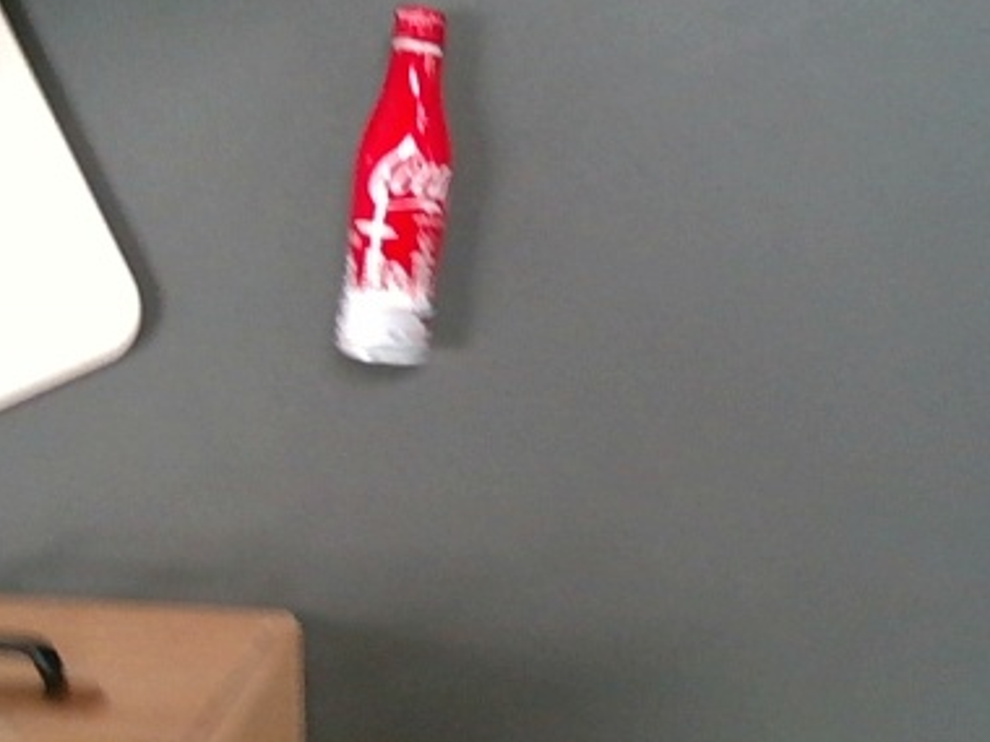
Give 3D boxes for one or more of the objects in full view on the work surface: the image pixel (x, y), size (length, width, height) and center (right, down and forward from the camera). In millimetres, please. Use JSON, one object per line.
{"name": "red coca-cola bottle", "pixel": [402, 162], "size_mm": [184, 51, 53], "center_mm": [-49, -99, 553]}

